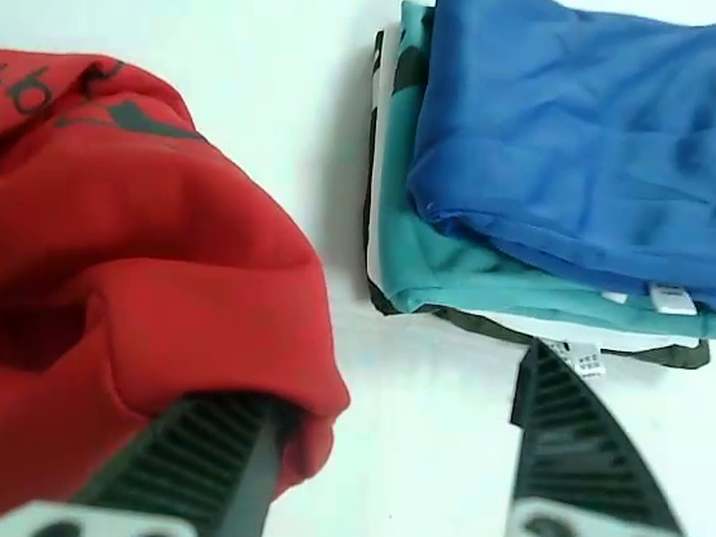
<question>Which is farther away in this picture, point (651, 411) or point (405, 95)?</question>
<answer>It's point (651, 411).</answer>
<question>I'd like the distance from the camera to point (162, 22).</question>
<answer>It's 28.1cm away.</answer>
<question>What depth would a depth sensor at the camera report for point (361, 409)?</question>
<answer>Point (361, 409) sits about 25.9cm away.</answer>
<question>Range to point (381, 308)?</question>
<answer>Somewhere near 25.1cm.</answer>
